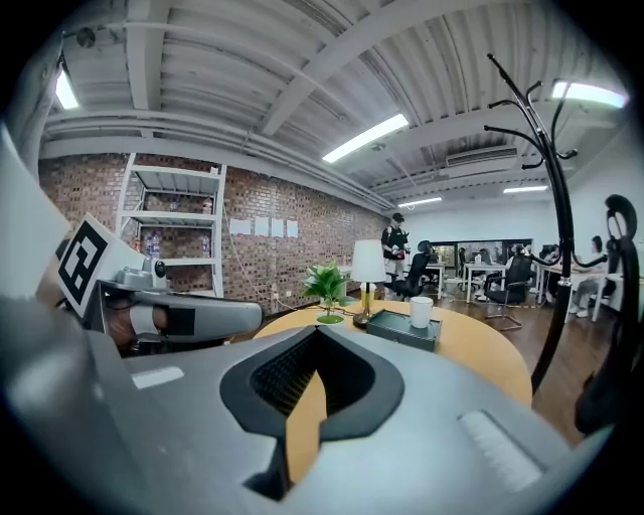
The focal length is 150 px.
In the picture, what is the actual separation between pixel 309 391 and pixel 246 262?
2090 millimetres

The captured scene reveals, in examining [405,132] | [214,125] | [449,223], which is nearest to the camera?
[214,125]

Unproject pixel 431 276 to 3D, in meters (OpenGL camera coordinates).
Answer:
(3.003, -0.641, -3.566)

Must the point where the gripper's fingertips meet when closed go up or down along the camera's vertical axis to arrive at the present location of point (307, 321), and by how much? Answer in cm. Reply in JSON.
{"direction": "down", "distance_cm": 28.5}

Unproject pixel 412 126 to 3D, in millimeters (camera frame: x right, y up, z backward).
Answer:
(1424, 1941, -1742)

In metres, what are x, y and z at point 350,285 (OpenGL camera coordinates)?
(0.768, -0.809, -3.679)

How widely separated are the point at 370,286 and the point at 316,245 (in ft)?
7.27

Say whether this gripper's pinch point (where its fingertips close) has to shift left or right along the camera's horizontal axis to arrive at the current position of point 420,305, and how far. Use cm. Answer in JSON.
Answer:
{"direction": "right", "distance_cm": 33.5}

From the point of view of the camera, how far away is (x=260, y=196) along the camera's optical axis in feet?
7.32

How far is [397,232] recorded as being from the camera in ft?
8.74

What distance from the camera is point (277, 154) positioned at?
6.616ft

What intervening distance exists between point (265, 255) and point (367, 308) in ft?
6.48

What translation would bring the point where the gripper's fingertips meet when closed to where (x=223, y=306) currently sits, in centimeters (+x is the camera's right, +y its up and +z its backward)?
(-7.1, 0.9, -0.4)

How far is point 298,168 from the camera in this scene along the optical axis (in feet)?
7.87

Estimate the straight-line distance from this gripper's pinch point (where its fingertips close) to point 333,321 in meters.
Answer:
0.46

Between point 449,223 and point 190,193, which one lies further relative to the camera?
point 449,223

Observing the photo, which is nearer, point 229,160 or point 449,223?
point 229,160

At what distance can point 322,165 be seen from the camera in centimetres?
243.2

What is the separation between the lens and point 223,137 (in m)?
1.50

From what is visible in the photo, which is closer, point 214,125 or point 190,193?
point 214,125

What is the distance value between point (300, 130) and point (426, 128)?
6.295 ft

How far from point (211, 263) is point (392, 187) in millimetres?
4056

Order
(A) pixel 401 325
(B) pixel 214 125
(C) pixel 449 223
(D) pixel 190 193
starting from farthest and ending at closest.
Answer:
(C) pixel 449 223 → (D) pixel 190 193 → (B) pixel 214 125 → (A) pixel 401 325

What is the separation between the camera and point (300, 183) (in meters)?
2.74

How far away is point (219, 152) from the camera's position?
1.78m

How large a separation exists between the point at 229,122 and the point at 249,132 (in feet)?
1.99

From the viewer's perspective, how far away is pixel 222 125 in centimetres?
130.6
